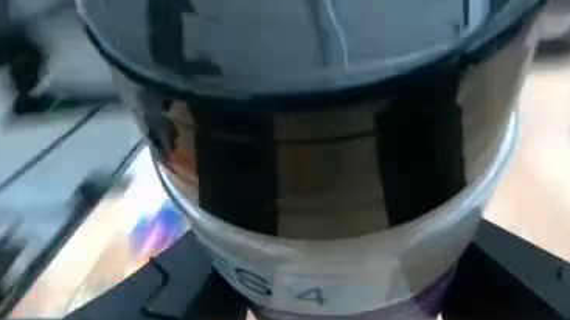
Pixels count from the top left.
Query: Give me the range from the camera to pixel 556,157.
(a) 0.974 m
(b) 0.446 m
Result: b
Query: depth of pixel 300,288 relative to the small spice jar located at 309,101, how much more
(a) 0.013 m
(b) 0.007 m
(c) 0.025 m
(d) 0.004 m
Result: c
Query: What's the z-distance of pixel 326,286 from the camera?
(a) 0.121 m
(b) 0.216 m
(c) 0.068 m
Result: c
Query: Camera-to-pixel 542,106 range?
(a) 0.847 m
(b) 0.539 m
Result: b
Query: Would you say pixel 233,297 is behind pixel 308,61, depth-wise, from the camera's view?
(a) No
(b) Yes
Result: b
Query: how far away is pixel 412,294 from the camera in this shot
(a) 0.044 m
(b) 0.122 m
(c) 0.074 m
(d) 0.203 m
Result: c
